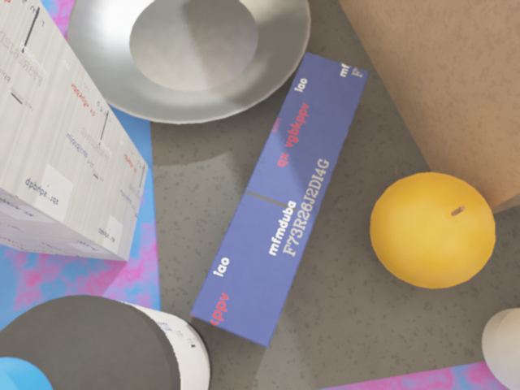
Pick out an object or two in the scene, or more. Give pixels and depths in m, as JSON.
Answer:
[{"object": "box", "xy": [281, 202], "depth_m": 0.228}]

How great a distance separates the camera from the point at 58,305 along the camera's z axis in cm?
13.0

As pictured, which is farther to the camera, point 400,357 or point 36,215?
point 400,357

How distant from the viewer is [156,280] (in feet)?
0.832

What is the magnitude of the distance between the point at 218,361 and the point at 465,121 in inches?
7.98

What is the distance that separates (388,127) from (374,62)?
55 millimetres

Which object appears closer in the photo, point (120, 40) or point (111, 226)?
point (111, 226)

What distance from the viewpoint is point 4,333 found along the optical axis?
125 mm

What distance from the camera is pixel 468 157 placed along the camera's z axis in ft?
0.769

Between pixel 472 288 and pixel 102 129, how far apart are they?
0.241 meters

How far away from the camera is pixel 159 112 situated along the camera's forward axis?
27.2 centimetres

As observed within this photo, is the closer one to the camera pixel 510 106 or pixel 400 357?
pixel 510 106

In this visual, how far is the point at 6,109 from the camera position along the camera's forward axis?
13.1 cm

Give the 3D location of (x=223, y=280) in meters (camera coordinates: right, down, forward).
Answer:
(-0.020, 0.047, 0.213)

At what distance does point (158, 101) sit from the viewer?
0.282 metres

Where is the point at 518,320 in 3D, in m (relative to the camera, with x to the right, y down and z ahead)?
(0.141, 0.068, 0.213)

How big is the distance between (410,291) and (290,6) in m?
0.228

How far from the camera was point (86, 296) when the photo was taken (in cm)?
13.6
